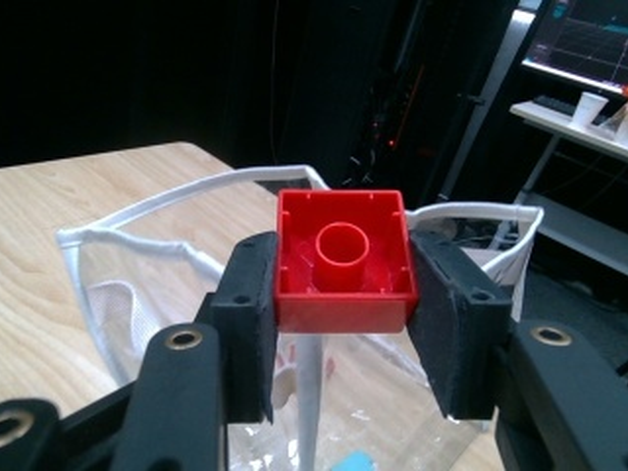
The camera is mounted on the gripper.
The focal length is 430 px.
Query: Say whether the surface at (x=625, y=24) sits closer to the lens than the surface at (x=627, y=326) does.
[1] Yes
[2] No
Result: 1
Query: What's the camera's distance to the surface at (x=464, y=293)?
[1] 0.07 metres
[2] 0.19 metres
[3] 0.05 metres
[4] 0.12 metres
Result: 1
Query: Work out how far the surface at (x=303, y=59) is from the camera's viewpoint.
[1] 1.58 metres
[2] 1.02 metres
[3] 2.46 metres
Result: 1
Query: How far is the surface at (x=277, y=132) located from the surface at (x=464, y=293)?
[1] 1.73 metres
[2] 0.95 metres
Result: 1
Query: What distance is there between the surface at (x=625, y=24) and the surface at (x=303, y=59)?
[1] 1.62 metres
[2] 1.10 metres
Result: 2
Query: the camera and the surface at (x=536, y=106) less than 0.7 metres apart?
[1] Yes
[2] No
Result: 2
